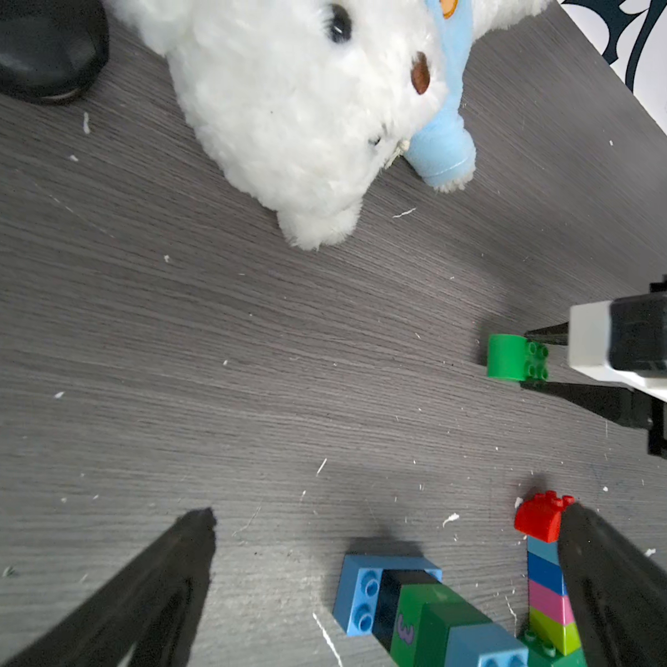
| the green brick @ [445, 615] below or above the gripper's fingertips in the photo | below |
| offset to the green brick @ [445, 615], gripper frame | 3.1 cm to the right, then 11.3 cm down, then 3.9 cm forward |
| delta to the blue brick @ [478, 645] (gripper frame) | 4.2 cm to the right, then 10.5 cm down, then 2.4 cm forward |
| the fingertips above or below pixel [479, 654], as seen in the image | above |
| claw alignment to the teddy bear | 2.5 cm to the left, then 9.8 cm up |
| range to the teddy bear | 14.7 cm |
